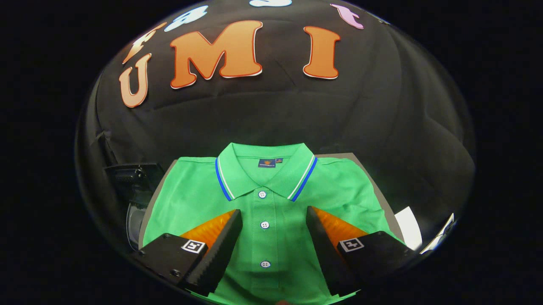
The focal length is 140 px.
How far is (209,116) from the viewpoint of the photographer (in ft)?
1.67

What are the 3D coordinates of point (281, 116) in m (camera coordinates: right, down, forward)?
(0.027, -0.185, 0.555)

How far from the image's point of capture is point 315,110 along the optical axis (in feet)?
1.80

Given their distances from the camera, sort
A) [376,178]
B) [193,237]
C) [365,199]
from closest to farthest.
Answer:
1. [193,237]
2. [365,199]
3. [376,178]

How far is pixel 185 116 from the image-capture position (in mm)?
481

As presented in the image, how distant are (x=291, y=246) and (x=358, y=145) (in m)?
0.78

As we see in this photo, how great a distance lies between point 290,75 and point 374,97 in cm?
45.8

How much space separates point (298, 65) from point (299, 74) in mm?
42

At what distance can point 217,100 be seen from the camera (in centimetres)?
46.6

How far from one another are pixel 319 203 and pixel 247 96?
1.616 ft

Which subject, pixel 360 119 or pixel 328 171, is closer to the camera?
pixel 328 171

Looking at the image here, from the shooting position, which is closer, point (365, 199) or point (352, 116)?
point (365, 199)

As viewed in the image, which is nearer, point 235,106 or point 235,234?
point 235,234

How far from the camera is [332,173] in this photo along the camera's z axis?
7.43 inches

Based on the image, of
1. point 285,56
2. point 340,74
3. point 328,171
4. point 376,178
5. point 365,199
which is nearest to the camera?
point 365,199

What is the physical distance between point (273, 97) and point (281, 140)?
0.769 feet

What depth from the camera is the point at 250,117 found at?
541mm

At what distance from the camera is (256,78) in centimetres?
43.0

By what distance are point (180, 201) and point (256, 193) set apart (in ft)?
0.35

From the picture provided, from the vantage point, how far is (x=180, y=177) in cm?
17.3

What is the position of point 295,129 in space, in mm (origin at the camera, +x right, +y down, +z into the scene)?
(89, -133, 604)

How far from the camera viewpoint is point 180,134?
537mm

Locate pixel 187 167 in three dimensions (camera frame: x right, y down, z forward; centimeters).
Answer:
(-14.6, 2.3, 19.3)
